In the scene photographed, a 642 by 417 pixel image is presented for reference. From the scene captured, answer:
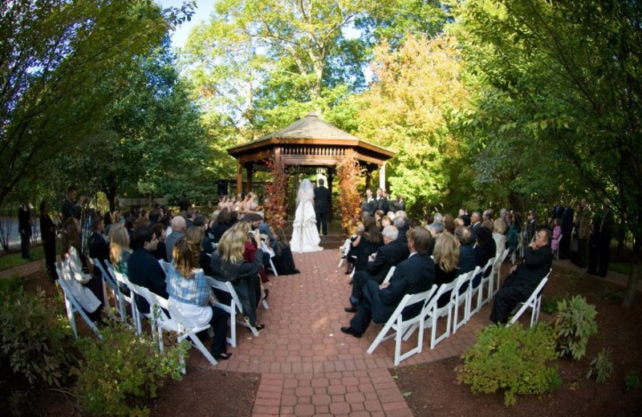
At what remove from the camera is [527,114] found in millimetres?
5078

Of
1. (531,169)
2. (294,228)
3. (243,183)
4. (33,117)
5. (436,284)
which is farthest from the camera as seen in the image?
(243,183)

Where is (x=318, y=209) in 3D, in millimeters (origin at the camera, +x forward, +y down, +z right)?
(13836, 40, -67)

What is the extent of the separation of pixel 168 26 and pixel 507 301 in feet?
18.1

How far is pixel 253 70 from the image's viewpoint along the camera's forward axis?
28750 mm

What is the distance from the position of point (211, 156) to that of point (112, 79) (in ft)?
50.0

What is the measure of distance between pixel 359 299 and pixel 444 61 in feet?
45.6

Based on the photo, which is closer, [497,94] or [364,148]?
[497,94]

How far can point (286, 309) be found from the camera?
21.9ft

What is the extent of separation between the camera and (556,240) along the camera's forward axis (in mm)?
11109

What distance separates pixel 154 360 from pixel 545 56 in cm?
608

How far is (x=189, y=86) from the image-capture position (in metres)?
18.5

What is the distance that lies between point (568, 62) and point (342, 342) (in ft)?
14.9

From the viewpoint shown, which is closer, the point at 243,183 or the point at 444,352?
the point at 444,352

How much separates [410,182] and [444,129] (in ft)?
8.21

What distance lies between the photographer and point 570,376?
13.9 feet

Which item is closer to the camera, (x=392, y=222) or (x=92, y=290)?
(x=92, y=290)

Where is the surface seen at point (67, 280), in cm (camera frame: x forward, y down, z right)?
(533, 92, -324)

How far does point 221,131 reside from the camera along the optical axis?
2880 cm

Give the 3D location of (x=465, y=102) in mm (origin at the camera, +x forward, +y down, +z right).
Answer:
(15289, -3898, 5280)

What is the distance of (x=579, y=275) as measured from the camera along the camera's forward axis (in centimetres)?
876

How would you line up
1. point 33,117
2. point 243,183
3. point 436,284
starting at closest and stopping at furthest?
point 33,117, point 436,284, point 243,183

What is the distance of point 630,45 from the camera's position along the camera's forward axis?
4609mm
